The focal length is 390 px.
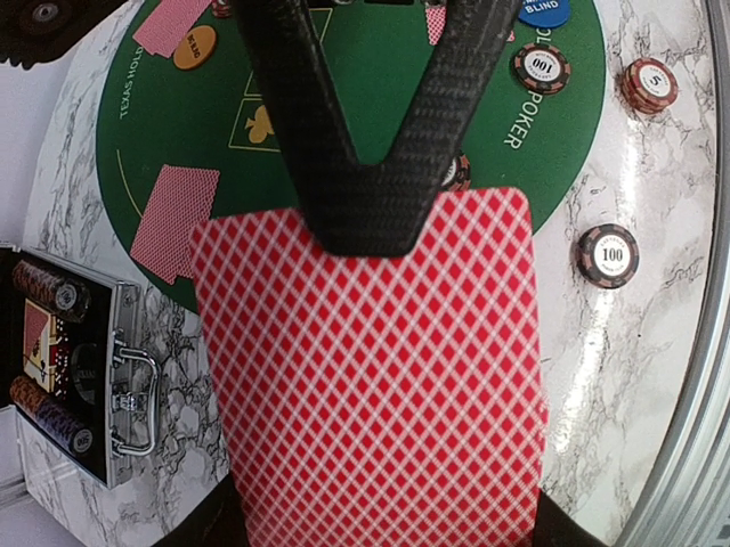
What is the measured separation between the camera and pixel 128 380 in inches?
11.64

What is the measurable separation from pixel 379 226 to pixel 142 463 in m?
0.38

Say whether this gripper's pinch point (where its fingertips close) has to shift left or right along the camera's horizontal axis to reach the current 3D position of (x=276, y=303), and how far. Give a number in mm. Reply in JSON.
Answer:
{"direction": "left", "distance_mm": 18}

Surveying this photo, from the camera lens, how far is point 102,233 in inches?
12.35

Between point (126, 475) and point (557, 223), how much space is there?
43.9 cm

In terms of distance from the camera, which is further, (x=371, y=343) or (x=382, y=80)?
(x=382, y=80)

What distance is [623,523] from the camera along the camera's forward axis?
0.21 meters

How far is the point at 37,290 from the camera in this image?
0.923 ft

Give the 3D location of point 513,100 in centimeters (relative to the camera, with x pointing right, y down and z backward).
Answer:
(9.6, -12.3, -23.0)

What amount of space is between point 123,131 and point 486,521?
41.3 centimetres

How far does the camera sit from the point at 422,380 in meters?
0.06

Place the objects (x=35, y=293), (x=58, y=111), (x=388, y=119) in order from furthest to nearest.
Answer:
(x=58, y=111)
(x=35, y=293)
(x=388, y=119)

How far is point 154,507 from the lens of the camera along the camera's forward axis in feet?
0.99

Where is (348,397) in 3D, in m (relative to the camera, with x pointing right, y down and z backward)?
(-0.004, 0.020, -0.065)

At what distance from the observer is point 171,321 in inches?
11.44

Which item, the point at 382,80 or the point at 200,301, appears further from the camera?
the point at 382,80

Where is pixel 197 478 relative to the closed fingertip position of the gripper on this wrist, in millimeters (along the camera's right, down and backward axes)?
(-155, 121, -194)

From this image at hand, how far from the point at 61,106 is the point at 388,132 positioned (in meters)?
0.44

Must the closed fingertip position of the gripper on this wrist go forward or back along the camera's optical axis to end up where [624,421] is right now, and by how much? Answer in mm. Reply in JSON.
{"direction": "forward", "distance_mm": 121}

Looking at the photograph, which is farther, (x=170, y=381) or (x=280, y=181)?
(x=170, y=381)

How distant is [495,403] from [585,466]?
231mm

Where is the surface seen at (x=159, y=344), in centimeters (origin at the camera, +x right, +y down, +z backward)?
(-18.3, 5.4, -29.4)

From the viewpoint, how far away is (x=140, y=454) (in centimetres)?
28.3

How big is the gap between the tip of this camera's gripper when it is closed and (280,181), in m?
0.22

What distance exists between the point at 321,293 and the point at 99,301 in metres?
0.32

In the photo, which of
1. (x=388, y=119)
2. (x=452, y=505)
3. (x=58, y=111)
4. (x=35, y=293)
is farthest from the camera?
(x=58, y=111)

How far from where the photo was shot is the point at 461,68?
0.05 metres
